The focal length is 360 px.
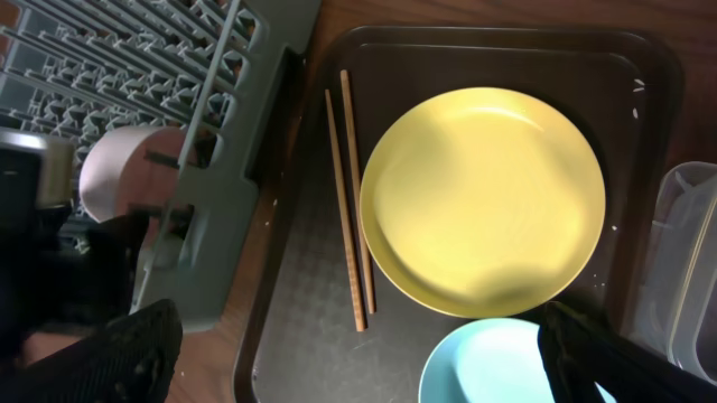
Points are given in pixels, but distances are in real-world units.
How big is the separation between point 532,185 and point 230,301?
0.32 m

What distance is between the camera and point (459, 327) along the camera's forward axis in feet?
0.97

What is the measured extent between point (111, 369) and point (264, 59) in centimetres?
34.5

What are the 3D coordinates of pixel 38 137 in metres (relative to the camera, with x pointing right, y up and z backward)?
(-0.174, 0.034, -0.197)

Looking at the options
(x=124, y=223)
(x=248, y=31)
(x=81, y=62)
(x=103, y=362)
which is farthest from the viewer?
(x=81, y=62)

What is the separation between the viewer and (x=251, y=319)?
0.37 metres

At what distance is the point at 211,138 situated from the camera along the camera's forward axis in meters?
0.34

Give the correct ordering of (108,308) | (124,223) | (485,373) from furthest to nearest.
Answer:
(485,373), (124,223), (108,308)

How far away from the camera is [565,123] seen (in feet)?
0.91

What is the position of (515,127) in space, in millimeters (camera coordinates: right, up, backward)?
(134, 60, -301)

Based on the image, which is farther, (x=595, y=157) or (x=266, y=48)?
(x=266, y=48)

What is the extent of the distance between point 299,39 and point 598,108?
0.30 m

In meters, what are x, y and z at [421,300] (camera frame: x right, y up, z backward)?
(0.054, -0.081, -0.293)

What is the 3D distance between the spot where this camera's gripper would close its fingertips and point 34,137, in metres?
0.21

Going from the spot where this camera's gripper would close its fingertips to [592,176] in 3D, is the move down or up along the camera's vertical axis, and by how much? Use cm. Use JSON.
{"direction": "up", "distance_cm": 5.2}

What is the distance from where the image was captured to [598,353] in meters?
0.07

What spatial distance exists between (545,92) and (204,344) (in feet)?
1.37

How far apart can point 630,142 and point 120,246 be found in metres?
0.37

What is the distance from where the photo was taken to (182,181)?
1.023 feet

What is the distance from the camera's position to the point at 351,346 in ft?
1.07

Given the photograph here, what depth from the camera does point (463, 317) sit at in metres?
0.28

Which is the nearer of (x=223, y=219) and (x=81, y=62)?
(x=223, y=219)

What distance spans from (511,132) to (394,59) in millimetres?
137

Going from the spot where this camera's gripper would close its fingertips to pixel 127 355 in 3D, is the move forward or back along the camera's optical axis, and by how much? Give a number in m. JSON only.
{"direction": "back", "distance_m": 0.020}

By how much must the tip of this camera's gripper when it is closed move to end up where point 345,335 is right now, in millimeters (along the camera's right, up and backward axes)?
(-9, -89, -237)

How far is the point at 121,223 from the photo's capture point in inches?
9.91

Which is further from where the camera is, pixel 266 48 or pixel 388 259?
pixel 266 48
